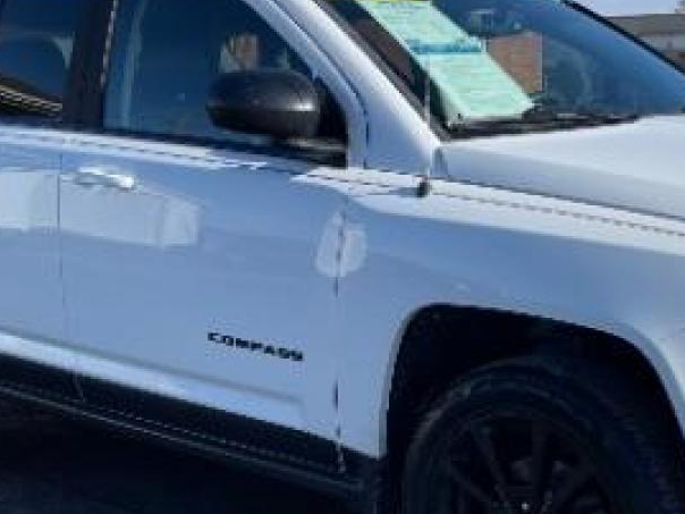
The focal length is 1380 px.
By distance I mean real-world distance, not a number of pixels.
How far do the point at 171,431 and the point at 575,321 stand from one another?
1.56 metres

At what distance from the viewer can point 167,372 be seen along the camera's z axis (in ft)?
13.8

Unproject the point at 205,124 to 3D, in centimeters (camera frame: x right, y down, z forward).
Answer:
(-40, -39, 414)

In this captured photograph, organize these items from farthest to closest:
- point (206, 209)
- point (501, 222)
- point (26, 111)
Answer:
point (26, 111)
point (206, 209)
point (501, 222)

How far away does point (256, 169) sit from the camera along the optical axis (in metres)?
3.87

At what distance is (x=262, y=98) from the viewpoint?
3612 mm

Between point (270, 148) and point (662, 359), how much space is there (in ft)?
4.49

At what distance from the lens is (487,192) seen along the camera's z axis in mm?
3382

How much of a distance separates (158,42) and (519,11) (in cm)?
117

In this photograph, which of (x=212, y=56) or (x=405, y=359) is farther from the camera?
(x=212, y=56)

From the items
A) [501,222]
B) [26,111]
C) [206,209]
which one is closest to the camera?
[501,222]

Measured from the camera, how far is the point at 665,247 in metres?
3.00

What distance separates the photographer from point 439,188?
3.46 metres

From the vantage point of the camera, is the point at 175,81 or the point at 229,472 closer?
the point at 175,81

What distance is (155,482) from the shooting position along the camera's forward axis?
206 inches

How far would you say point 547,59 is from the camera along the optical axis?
4280 millimetres

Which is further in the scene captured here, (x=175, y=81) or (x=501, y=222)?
(x=175, y=81)

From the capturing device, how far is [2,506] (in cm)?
501

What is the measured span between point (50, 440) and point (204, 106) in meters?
2.28

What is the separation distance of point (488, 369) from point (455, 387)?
0.12m

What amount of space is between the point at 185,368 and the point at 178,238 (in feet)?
1.26

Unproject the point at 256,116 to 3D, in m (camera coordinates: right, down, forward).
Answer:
(-0.22, -0.36, 3.61)

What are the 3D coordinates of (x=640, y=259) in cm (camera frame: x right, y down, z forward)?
(66, 0, 303)
